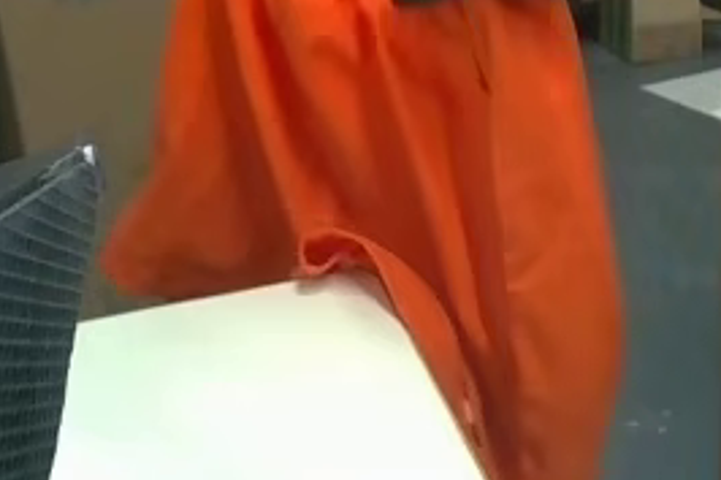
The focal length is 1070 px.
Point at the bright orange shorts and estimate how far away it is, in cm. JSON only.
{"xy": [378, 107], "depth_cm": 56.0}
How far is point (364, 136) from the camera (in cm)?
57.2
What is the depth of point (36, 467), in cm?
8.5
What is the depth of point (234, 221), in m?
0.64
